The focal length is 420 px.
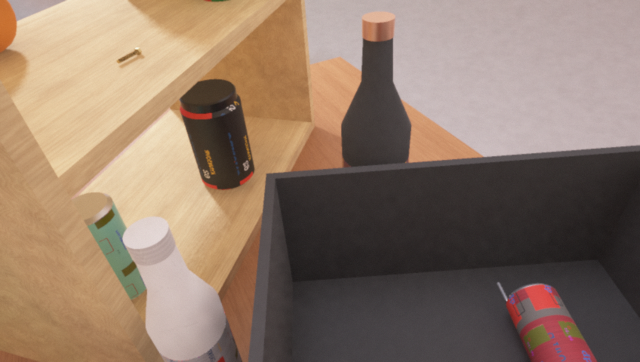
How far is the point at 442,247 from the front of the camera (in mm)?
493

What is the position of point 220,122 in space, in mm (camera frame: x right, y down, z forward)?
(-136, -80, 570)

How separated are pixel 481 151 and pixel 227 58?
4.378 ft

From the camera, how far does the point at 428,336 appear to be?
45.4 centimetres

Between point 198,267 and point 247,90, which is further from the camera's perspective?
point 247,90

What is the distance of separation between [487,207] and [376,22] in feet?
0.759

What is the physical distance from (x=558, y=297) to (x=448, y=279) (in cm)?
12.0

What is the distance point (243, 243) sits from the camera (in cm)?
55.7

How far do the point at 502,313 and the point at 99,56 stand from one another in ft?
1.675

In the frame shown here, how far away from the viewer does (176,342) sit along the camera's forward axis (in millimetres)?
316

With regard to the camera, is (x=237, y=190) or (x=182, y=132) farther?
(x=182, y=132)

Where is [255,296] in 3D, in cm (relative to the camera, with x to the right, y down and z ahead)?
(-4.8, 8.6, 30.8)

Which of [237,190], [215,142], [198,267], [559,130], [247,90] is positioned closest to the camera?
[198,267]

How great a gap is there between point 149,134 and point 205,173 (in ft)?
0.770

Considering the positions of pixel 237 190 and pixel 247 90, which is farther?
pixel 247 90

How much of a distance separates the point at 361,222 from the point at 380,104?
0.132 m

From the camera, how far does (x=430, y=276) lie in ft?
1.690

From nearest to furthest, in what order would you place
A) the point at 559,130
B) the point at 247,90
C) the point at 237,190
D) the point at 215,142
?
1. the point at 215,142
2. the point at 237,190
3. the point at 247,90
4. the point at 559,130

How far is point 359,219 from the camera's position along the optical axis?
18.02 inches

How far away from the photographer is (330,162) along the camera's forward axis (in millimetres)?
716

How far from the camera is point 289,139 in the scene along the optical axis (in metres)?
0.748

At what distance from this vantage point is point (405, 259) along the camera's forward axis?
1.649 ft

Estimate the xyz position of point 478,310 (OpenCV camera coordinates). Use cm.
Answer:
(18.0, 14.8, 47.5)
